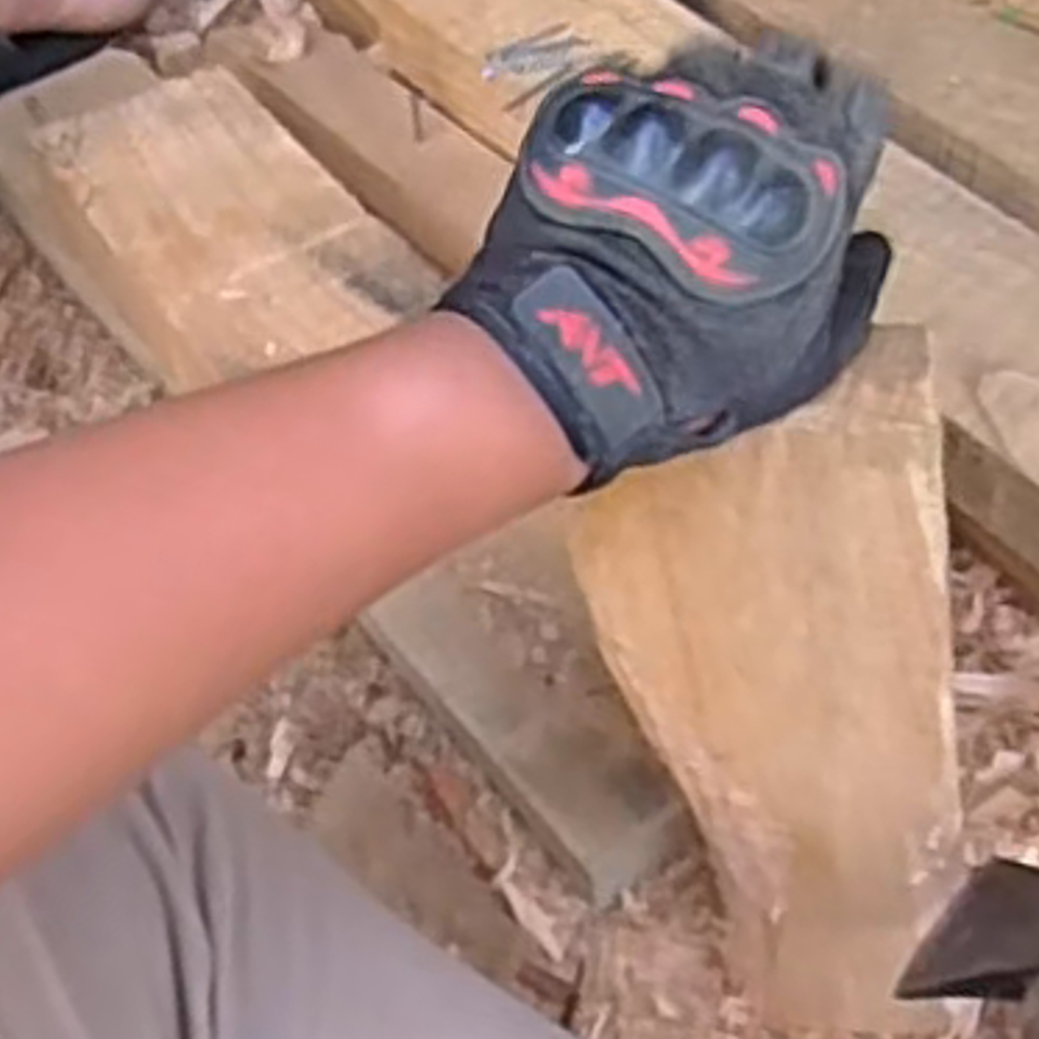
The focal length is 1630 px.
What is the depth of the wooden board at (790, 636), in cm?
55.7
